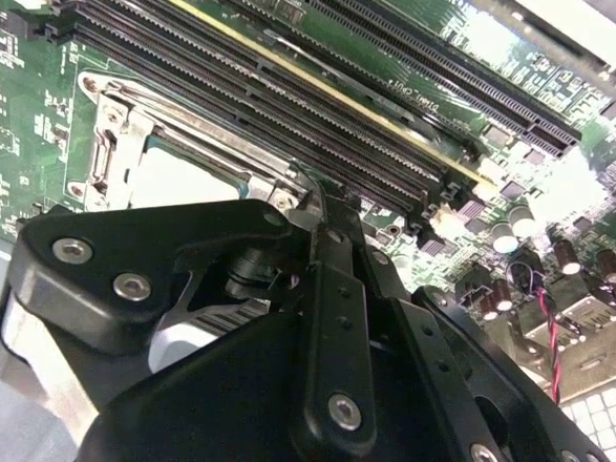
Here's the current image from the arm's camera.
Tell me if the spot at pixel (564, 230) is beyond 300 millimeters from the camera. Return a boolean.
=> false
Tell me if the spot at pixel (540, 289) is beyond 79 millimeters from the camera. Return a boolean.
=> true
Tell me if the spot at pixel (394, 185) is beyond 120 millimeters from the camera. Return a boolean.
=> true
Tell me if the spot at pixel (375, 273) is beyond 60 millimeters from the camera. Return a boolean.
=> true
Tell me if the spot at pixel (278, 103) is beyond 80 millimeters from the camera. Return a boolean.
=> true
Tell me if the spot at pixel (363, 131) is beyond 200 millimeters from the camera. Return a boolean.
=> false
